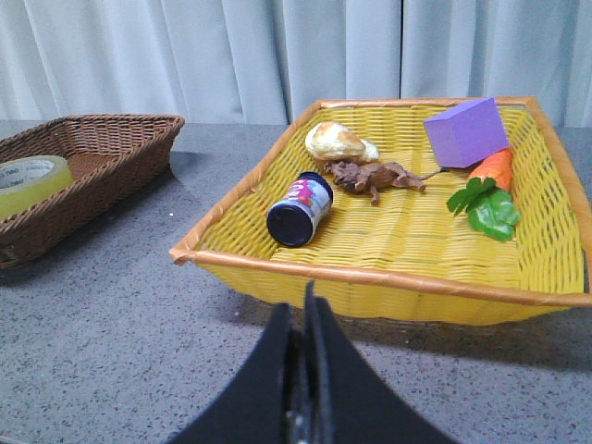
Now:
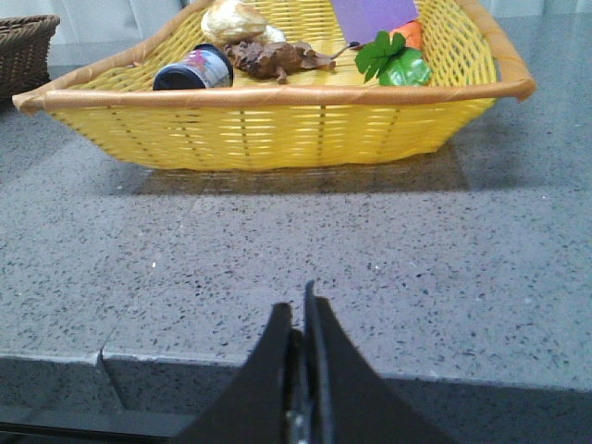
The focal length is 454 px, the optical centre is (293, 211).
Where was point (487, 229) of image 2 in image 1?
[567, 422]
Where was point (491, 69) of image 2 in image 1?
[579, 258]
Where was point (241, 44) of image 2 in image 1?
[340, 164]
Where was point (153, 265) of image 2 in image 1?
hidden
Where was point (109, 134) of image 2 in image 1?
[237, 280]
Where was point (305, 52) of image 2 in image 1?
[399, 177]
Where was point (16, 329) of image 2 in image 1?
out of view
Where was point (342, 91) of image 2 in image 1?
[441, 284]
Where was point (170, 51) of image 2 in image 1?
[279, 169]
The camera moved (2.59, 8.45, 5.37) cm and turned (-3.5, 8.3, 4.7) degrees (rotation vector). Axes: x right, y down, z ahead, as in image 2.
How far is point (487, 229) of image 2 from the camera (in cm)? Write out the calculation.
Match in image 1: (567, 422)
Lens distortion: small
With the camera's turn undone = (567, 422) rotated by (3.5, -8.3, -4.7) degrees = (492, 357)
Parallax in y = 357 - 229 = 128 px
Pixels from centre = 357 - 211 = 146 px
Depth = (focal length · move down - pixels from centre · move ahead) / parallax = (454 · 8.45 - 146 · 5.37) / 128 = (3836.3 - 784.02) / 128 = 3052.28 / 128 = 23.8 cm
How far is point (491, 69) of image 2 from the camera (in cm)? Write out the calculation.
Match in image 1: (579, 258)
Lens distortion: small
With the camera's turn undone = (579, 258) rotated by (3.5, -8.3, -4.7) degrees = (495, 208)
Parallax in y = 208 - 69 = 139 px
Pixels from centre = 208 - 211 = -3 px
Depth = (focal length · move down - pixels from centre · move ahead) / parallax = (454 · 8.45 - (-3) · 5.37) / 139 = (3836.3 - (-16.11)) / 139 = 3852.41 / 139 = 27.7 cm
